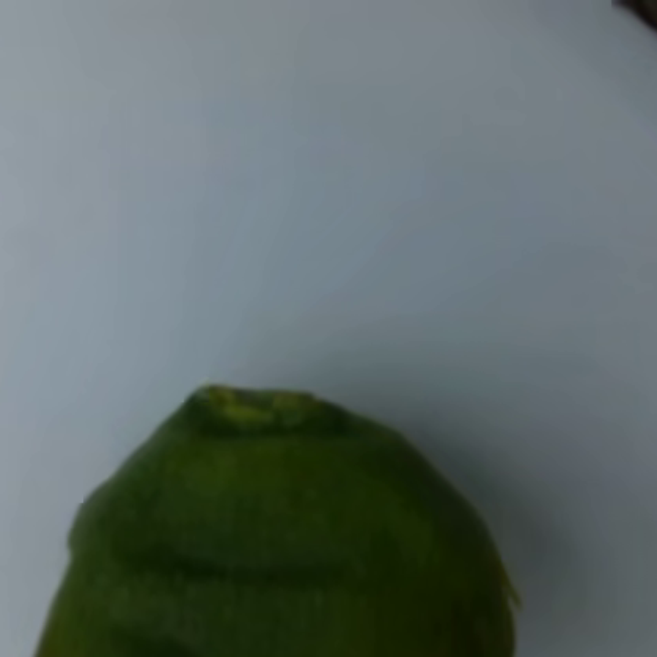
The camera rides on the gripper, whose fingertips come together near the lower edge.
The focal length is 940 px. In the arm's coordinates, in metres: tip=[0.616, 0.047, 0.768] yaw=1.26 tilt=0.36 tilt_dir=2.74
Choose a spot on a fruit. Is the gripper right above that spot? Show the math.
Fruit: pixel (278, 566)
Where the gripper would land: (344, 626)
Error right in the image ~ -0.009 m
Error up in the image ~ 0.011 m
Image right, in the arm's axes = (cos(yaw), sin(yaw)) = (cos(1.26), sin(1.26)) = (0.306, 0.952)
Image up, in the arm's axes = (-sin(yaw), cos(yaw)) = (-0.952, 0.306)
Move = error right * image right + error up * image up = -0.009 * (0.306, 0.952) + 0.011 * (-0.952, 0.306) = (-0.013, -0.005) m
Goal = tip + move = (0.616, 0.047) + (-0.013, -0.005) = (0.603, 0.042) m
Length of the move = sqrt((-0.013)**2 + (-0.005)**2) = 0.014 m
Lined up (within 0.02 m)? 0.014 < 0.02, so yes
